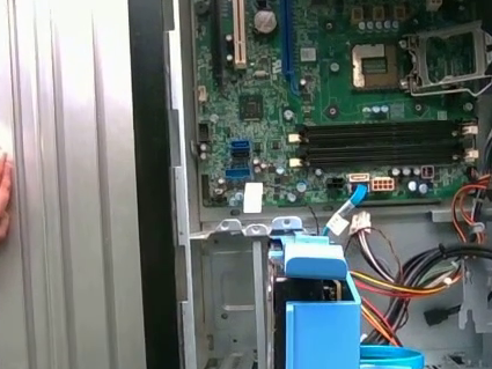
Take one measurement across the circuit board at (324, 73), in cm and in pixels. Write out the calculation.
Physical size ≈ 24.2 cm
Edge pixels: (196, 76), (477, 70)
Size in pixels = √((477 − 196)² + (76 − 70)²) = 281 px
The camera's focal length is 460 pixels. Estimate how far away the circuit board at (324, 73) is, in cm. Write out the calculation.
Distance from the camera = focal length × physical size / size in pixels = 460 × 24.2 / 281 = 39.6 cm
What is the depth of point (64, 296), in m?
0.432
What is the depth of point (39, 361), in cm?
43.4
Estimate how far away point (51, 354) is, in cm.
43.5
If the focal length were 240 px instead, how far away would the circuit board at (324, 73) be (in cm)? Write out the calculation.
Distance from the camera = focal length × physical size / size in pixels = 240 × 24.2 / 281 = 20.7 cm
